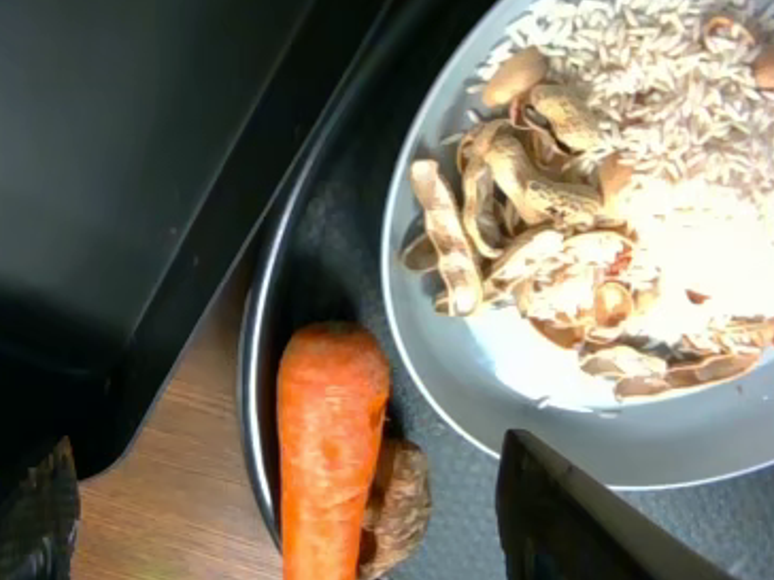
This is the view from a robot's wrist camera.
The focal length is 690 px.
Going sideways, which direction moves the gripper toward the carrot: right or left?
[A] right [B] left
[A]
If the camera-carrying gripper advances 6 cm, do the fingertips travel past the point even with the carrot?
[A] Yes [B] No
[B]
